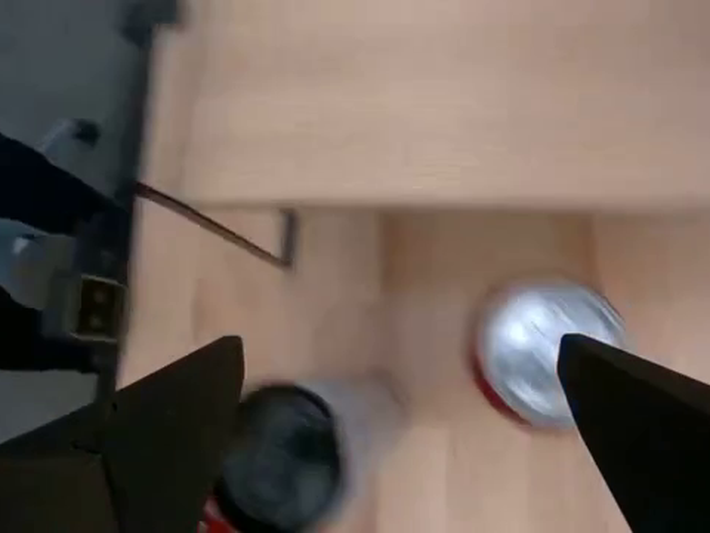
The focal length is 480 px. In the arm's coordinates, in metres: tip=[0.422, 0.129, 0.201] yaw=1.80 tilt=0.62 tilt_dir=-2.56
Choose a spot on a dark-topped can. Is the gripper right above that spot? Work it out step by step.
Dark-topped can: at (286, 459)
Going straight down, the gripper lands at: (454, 365)
Offset right in the image ≈ -0.052 m
Offset up in the image ≈ -0.034 m
Image right, in the arm's axes = (cos(yaw), sin(yaw)) = (cos(1.80), sin(1.80)) = (-0.227, 0.974)
Image up, in the arm's axes = (-sin(yaw), cos(yaw)) = (-0.974, -0.227)
Move = offset right × image right + offset up × image up = -0.052 × (-0.227, 0.974) + (-0.034) × (-0.974, -0.227) = (0.045, -0.043) m
Goal = tip + move = (0.422, 0.129) + (0.045, -0.043) = (0.467, 0.086) m
Distance to move = √(0.045² + (-0.043)²) = 0.062 m
Lined up (within 0.02 m)? 0.062 ≥ 0.02, so no
